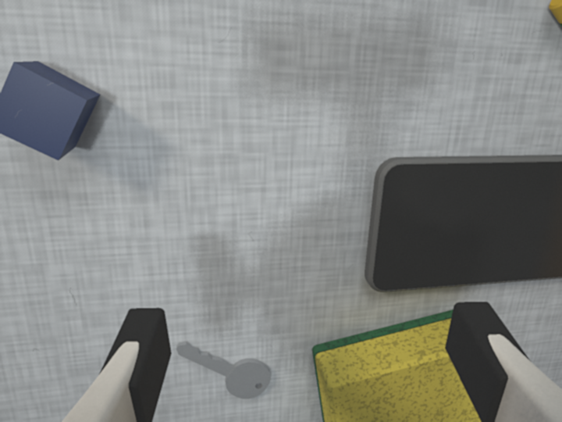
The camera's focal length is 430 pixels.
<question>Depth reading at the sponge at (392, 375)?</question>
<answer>8.4 in</answer>
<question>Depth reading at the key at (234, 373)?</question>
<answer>9.0 in</answer>
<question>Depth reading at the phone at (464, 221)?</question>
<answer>8.6 in</answer>
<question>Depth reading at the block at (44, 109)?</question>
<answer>5.9 in</answer>
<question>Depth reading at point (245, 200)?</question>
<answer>7.9 in</answer>
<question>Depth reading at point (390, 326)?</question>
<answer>9.5 in</answer>
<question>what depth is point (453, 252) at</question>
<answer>8.8 in</answer>
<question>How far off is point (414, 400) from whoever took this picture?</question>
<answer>8.7 in</answer>
